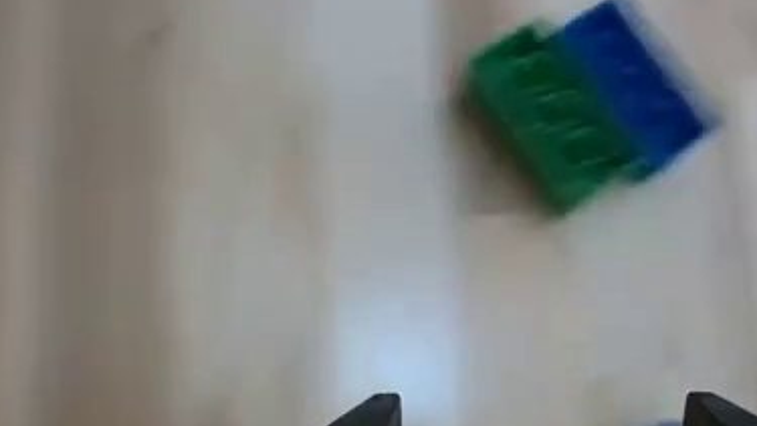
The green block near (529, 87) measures 3.4 centimetres across.
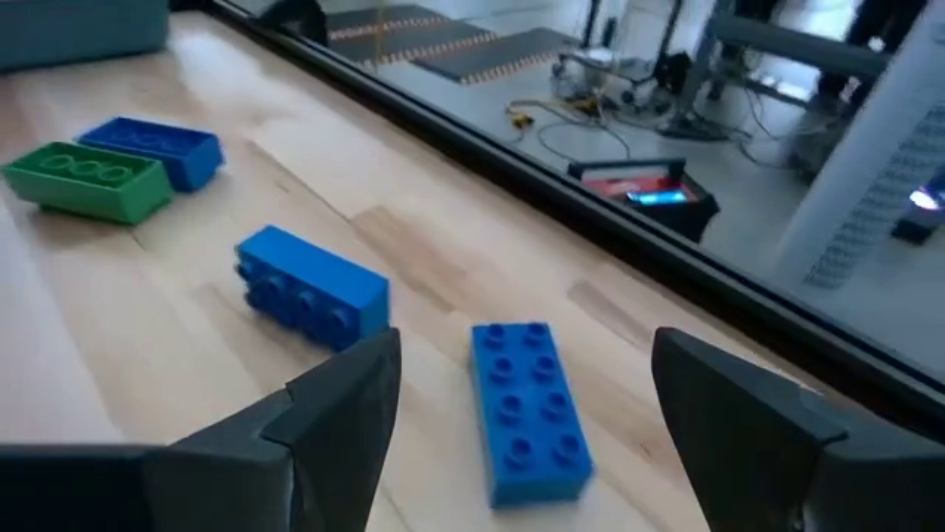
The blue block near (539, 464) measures 3.2 centimetres across.
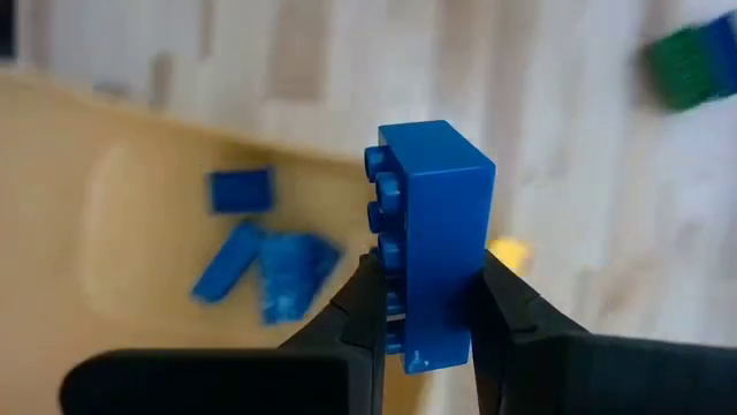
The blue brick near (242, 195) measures 3.1 centimetres across.
